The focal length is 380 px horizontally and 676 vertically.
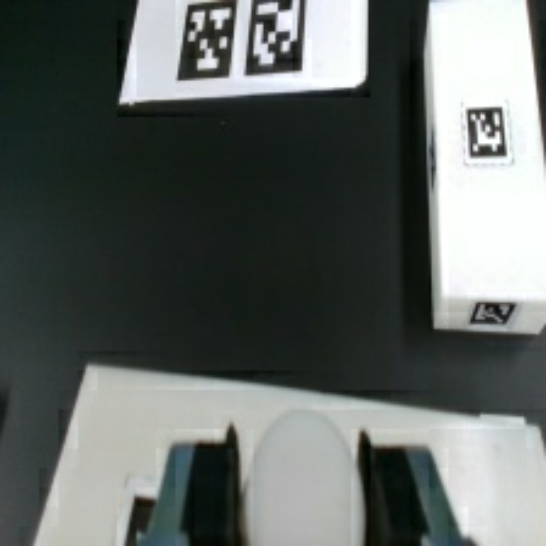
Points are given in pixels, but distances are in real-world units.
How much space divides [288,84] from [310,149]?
4.0cm

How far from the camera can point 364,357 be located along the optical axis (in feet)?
0.792

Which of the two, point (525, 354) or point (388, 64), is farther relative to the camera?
point (388, 64)

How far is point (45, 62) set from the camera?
1.210ft

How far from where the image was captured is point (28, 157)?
343 millimetres

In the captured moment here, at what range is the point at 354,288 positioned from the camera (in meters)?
0.254

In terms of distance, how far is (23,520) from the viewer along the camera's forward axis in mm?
261

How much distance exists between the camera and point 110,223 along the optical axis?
0.307 metres

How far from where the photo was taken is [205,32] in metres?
0.335

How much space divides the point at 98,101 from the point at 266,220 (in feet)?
0.574

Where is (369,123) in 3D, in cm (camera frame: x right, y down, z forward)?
(6.8, -6.0, 28.2)

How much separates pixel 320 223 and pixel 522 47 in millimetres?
138

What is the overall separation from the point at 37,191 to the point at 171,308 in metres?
0.149

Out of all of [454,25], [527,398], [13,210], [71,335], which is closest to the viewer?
[527,398]

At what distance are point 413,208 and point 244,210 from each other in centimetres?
11.8

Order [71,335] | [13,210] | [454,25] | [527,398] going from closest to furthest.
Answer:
[527,398] → [454,25] → [71,335] → [13,210]

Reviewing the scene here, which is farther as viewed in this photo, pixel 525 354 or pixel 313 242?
pixel 313 242

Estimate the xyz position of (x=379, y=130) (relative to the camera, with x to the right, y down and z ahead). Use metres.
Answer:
(0.074, -0.056, 0.279)

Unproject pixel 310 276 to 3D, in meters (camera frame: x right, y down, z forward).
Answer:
(0.023, 0.003, 0.262)

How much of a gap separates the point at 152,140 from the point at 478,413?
10.31 inches

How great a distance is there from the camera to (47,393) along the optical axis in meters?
0.281

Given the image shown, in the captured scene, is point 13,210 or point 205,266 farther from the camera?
point 13,210

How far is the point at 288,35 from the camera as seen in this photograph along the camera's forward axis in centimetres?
31.6
